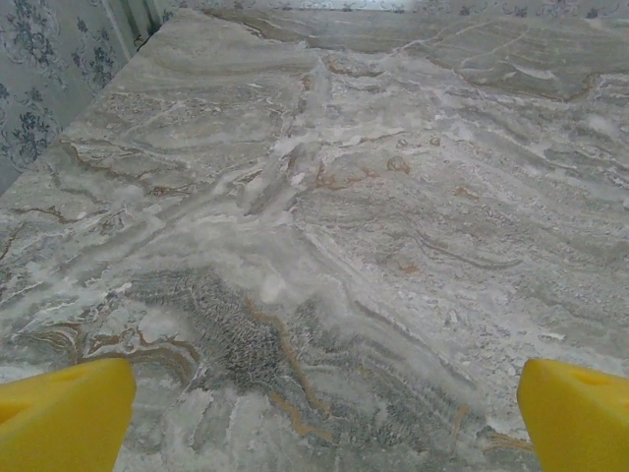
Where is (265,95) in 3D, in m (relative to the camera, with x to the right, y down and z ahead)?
(-0.040, -0.106, 0.289)

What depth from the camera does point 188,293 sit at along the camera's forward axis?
0.602ft

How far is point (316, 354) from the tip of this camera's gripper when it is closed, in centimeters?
7.1

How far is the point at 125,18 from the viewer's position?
40.8 centimetres

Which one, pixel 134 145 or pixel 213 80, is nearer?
pixel 134 145

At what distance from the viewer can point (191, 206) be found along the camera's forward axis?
0.722 ft

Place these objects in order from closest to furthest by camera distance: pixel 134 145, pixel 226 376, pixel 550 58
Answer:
pixel 226 376
pixel 134 145
pixel 550 58

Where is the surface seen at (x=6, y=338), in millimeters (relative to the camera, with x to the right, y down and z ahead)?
(-142, 46, 173)

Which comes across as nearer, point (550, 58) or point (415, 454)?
point (415, 454)

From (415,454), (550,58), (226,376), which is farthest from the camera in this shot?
(550,58)

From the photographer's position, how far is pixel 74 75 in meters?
0.361

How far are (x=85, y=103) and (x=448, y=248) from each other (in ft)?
1.226

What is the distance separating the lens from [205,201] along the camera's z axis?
0.728 ft

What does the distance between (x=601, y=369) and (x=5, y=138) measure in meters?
0.411

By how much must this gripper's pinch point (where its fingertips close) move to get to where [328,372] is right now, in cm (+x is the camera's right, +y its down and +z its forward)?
(0.3, 2.0, 6.4)

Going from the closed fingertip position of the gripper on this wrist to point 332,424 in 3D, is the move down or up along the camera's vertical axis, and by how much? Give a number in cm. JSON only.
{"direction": "down", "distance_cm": 3.6}

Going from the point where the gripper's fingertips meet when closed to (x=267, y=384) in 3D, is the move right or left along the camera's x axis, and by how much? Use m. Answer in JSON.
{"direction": "left", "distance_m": 0.022}

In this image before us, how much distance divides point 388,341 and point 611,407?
4.00 inches

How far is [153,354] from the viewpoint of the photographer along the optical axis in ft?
0.542

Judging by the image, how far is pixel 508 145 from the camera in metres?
0.242

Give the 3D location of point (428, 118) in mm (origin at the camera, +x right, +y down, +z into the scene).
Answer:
(75, -81, 263)

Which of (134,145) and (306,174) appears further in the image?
(134,145)

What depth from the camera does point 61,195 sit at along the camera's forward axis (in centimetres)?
23.1

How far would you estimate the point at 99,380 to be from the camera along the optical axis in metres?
0.081

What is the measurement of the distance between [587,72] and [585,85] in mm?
21

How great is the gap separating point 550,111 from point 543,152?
0.048 meters

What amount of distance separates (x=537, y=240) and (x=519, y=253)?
0.045 ft
